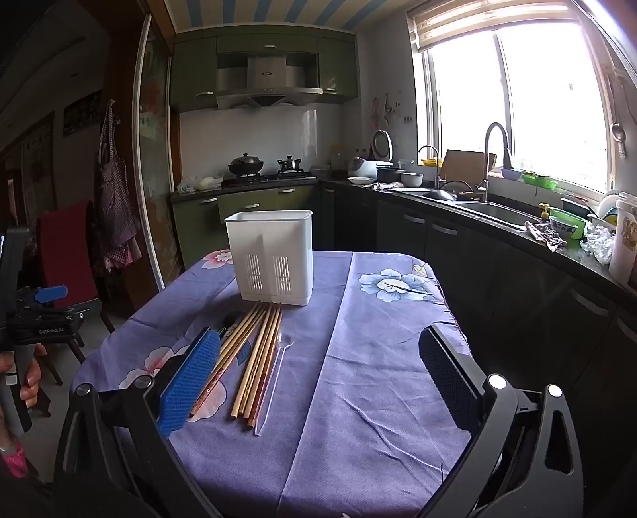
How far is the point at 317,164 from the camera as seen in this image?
98.86 inches

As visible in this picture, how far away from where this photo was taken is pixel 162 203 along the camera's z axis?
154.3 cm

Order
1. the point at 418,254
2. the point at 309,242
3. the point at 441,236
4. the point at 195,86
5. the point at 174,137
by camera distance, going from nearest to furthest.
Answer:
the point at 309,242
the point at 441,236
the point at 418,254
the point at 195,86
the point at 174,137

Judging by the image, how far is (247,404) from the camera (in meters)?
0.24

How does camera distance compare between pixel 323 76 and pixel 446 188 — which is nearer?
pixel 446 188

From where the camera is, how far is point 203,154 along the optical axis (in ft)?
6.81

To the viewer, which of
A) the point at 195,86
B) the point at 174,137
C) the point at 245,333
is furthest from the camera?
the point at 174,137

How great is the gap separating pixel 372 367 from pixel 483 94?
1.70 metres

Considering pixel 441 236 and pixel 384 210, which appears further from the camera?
pixel 384 210

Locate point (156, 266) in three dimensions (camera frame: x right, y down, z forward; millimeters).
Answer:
(-983, 21, 1277)

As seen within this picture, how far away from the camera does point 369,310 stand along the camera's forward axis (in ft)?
1.34

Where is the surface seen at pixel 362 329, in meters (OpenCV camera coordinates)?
(0.071, 0.102, 0.363)

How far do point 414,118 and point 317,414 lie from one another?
193.1cm

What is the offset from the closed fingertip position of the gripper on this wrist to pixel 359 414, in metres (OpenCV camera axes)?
(0.046, 0.128, 0.097)

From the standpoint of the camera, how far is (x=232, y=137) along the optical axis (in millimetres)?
2115

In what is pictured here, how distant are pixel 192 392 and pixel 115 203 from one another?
4.914 ft

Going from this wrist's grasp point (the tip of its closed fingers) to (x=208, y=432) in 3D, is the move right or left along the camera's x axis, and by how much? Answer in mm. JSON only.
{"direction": "left", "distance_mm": 119}

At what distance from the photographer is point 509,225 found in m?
0.62

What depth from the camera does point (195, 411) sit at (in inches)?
8.74

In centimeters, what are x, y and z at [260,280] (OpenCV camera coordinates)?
(-9.7, 3.1, 42.3)

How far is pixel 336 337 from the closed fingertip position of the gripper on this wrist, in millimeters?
234

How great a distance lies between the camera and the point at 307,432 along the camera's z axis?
0.21 meters

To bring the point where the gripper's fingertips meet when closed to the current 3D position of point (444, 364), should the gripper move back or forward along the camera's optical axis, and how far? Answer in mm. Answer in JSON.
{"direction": "back", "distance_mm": 48}

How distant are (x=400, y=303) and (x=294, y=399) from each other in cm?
26.0

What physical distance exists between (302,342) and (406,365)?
0.15 m

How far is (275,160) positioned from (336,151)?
67.2cm

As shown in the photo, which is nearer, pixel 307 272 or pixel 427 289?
pixel 307 272
